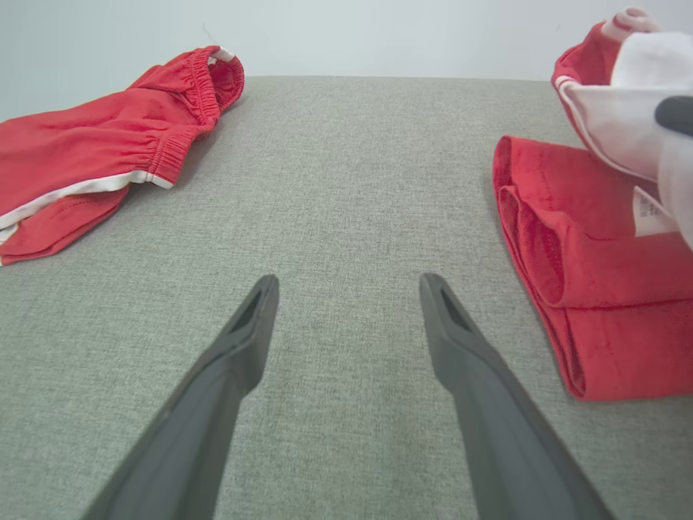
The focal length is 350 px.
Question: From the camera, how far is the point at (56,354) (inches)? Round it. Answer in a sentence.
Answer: From where the picture was taken, the point at (56,354) is about 7 inches away.

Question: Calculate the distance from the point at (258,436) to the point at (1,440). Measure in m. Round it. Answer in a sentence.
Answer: As the crow flies, the point at (258,436) to the point at (1,440) is 0.12 metres.

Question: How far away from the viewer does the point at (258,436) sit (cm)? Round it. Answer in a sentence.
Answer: The point at (258,436) appears at a camera distance of 14 centimetres.

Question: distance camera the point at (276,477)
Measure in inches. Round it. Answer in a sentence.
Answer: The camera is separated from the point at (276,477) by 5 inches.

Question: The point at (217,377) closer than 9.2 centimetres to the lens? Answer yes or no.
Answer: yes

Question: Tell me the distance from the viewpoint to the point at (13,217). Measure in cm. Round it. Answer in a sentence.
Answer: From the viewpoint of this photo, the point at (13,217) is 22 centimetres away.

